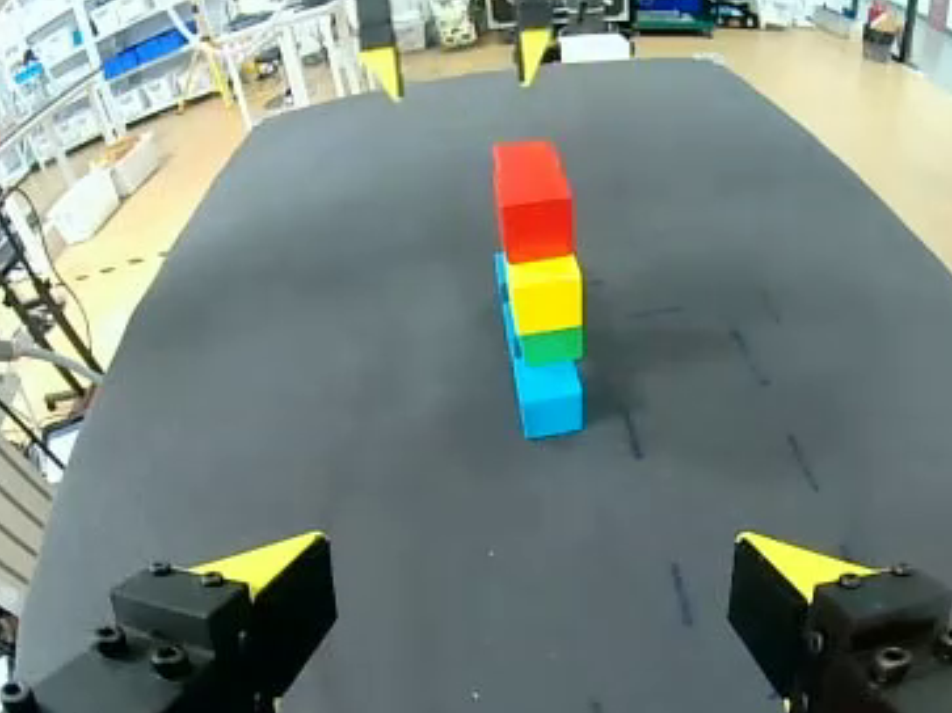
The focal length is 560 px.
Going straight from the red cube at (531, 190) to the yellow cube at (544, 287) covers 4 centimetres.
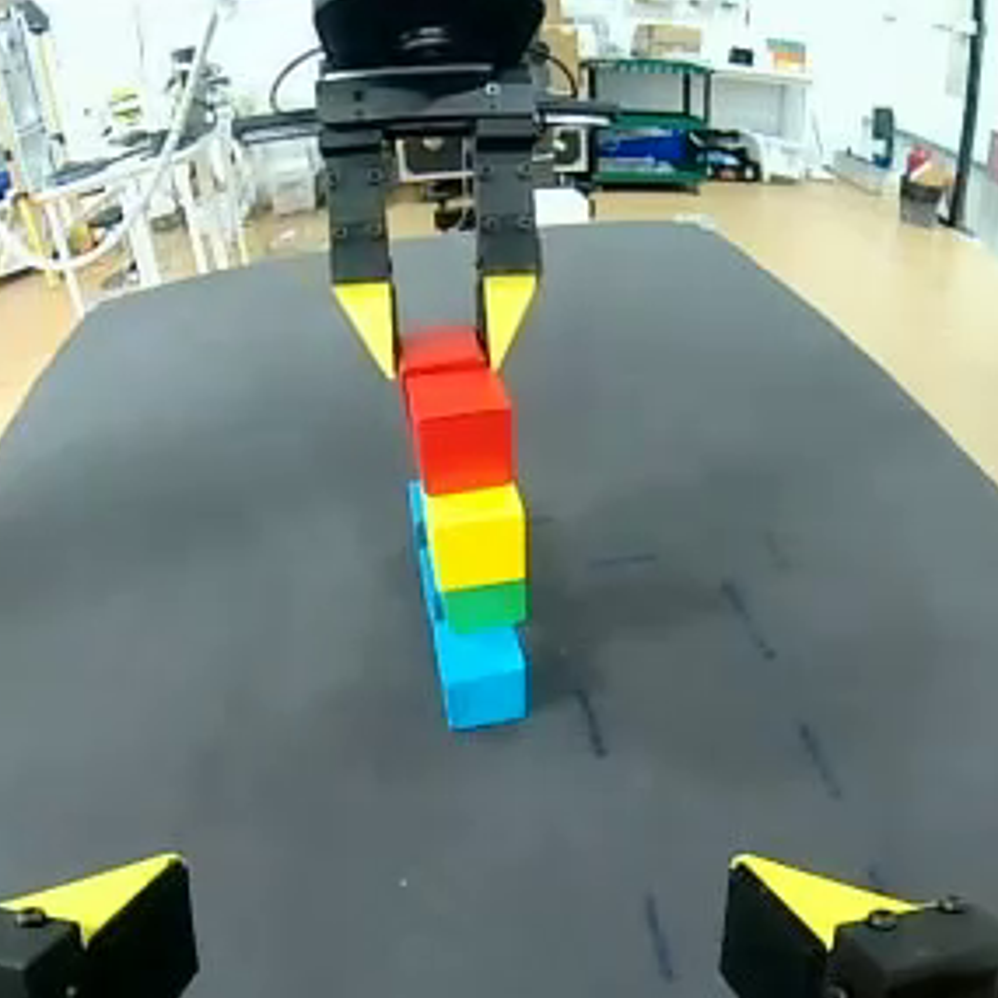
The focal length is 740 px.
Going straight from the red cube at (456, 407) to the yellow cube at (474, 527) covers 4 centimetres.
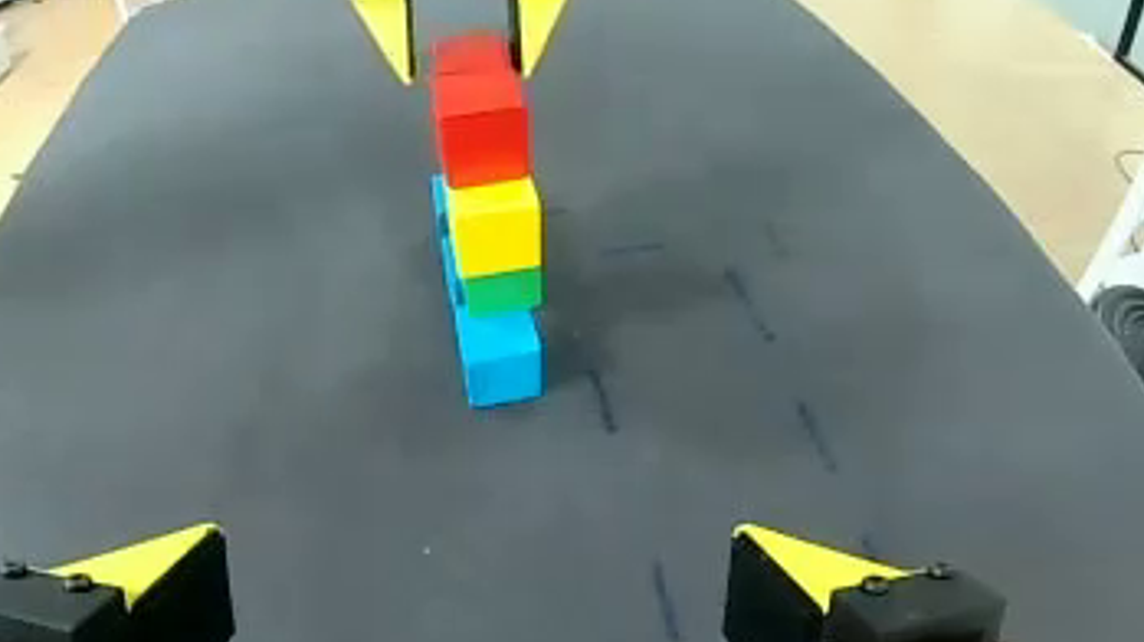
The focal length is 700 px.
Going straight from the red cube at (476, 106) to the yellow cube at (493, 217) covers 4 centimetres.
